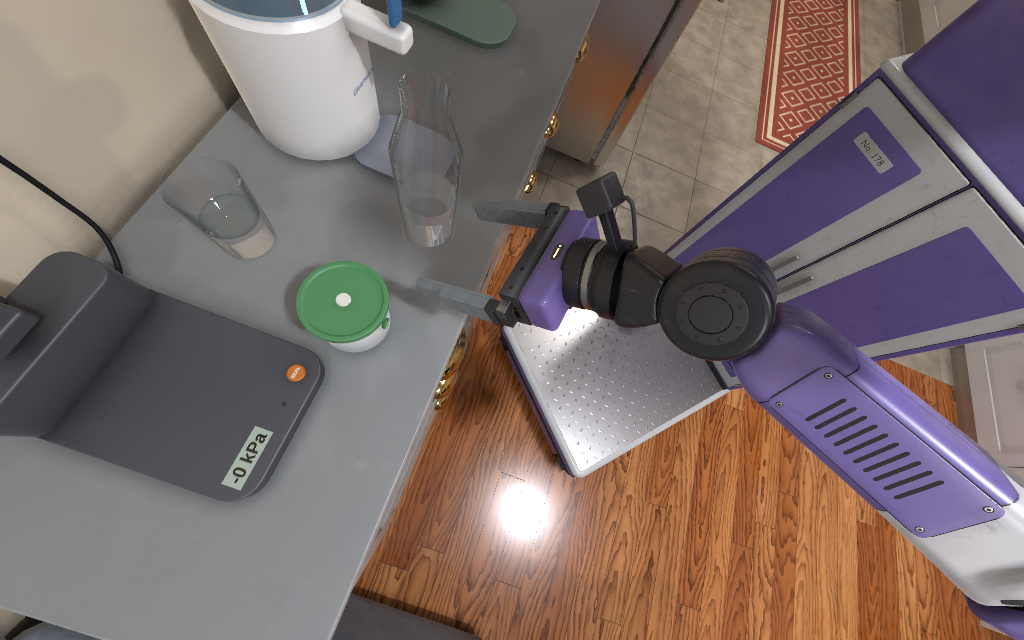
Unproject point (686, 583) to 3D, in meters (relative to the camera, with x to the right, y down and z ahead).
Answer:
(0.562, 0.849, 1.203)

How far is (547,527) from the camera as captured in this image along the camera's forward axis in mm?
1177

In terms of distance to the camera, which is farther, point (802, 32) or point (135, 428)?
point (802, 32)

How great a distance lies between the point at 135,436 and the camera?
0.377 metres

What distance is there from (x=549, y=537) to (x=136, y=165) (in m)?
1.264

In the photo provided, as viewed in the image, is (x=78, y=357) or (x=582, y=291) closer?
(x=582, y=291)

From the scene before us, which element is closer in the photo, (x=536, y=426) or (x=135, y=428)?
(x=135, y=428)

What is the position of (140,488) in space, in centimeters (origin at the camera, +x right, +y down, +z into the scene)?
(-37.8, 17.1, 38.0)

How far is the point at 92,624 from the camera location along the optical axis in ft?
1.122

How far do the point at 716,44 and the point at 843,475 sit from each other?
275.8 centimetres

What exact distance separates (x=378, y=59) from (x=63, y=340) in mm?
563

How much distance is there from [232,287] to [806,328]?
1.895 ft

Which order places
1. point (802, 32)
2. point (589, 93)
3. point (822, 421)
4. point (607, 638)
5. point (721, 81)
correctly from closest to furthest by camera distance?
point (822, 421)
point (607, 638)
point (589, 93)
point (721, 81)
point (802, 32)

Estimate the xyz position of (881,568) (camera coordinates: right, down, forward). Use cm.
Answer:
(133.1, 89.5, 134.6)

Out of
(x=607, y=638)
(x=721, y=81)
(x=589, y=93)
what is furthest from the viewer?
(x=721, y=81)

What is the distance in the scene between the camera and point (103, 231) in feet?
1.377

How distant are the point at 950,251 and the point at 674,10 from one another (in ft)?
3.053

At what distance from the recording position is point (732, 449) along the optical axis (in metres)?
1.382

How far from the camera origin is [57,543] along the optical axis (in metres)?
0.355

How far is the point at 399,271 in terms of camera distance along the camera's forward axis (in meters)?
0.508

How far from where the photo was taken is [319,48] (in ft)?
1.307

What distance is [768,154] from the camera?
1953 millimetres

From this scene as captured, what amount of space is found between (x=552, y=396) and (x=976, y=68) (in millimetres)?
1004
